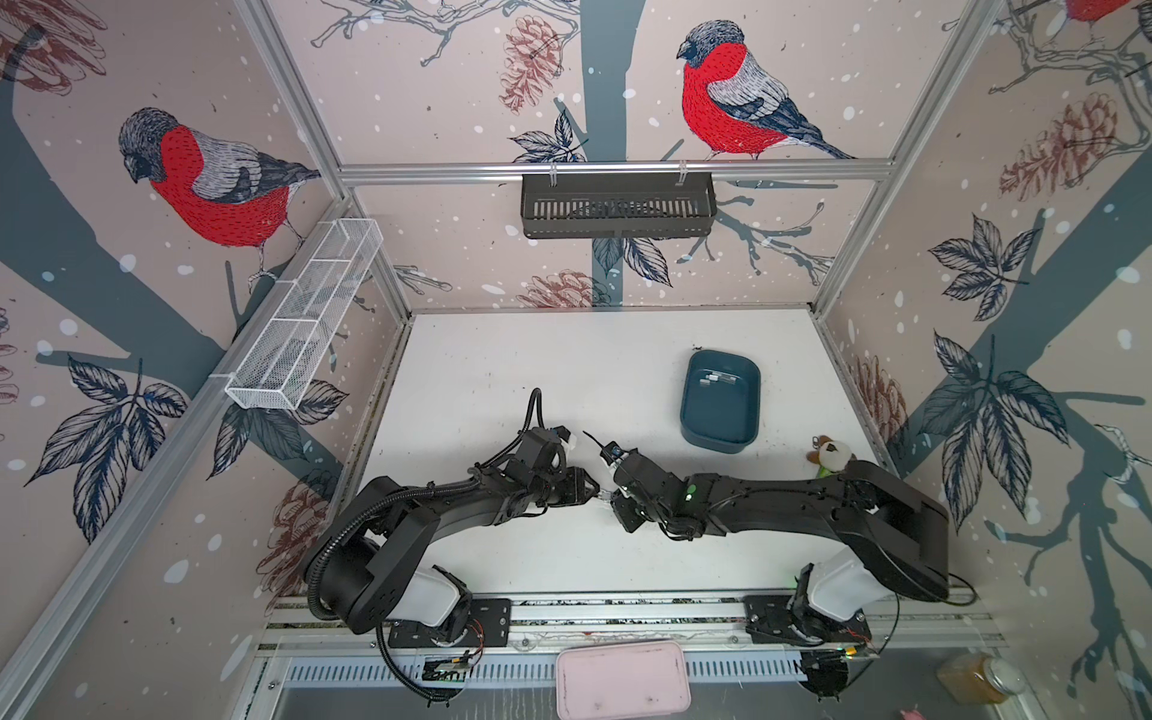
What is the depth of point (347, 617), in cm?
42.0
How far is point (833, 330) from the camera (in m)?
1.234
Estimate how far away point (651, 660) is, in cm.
69.2
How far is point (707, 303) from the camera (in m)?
1.278
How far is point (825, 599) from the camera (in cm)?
60.3
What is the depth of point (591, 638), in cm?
73.4
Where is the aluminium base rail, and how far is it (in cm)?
(735, 638), 73.0 cm
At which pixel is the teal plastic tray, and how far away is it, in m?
(720, 394), 1.048 m
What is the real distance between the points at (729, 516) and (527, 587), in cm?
43.3
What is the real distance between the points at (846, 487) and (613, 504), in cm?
38.1
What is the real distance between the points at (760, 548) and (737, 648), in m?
0.176
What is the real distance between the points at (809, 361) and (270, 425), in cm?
118.5
